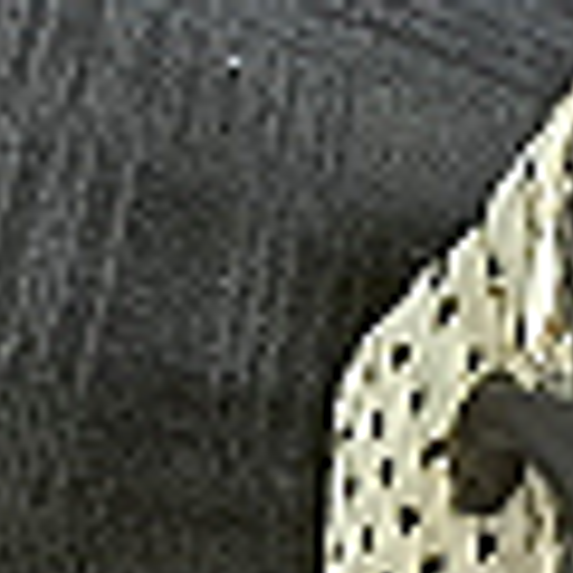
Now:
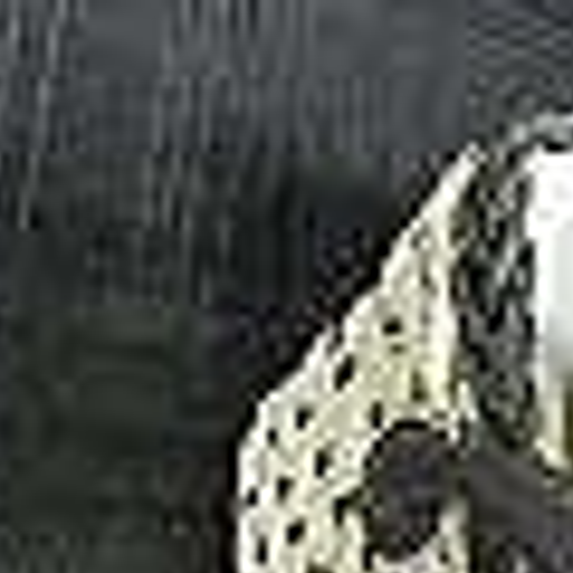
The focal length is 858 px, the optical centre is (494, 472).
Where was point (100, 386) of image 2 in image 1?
[161, 560]
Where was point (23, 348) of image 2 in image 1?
[75, 518]
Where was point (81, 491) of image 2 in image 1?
out of view
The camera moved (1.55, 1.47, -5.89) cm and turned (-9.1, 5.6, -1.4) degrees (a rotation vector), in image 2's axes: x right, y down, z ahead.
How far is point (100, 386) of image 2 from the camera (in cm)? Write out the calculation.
Match in image 1: (161, 560)
Lens distortion: small
Corrected for the turn = (161, 560) rotated by (9.1, -5.6, 1.4) degrees = (61, 415)
Parallax in x = 61 - 100 = -39 px
Pixels from centre = 61 - 494 = -433 px
Depth = (focal length * move right - pixels from centre * move ahead) / parallax = (858 * 1.55 - (-433) * (-5.89)) / (-39) = (1329.9 - 2550.37) / (-39) = -1220.47 / (-39) = 31.3 cm
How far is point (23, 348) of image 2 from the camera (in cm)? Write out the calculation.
Match in image 1: (75, 518)
Lens distortion: small
Corrected for the turn = (75, 518) rotated by (9.1, -5.6, 1.4) degrees = (-36, 368)
Parallax in x = -36 - 23 = -59 px
Pixels from centre = -36 - 494 = -530 px
Depth = (focal length * move right - pixels from centre * move ahead) / parallax = (858 * 1.55 - (-530) * (-5.89)) / (-59) = (1329.9 - 3121.7) / (-59) = -1791.8 / (-59) = 30.4 cm
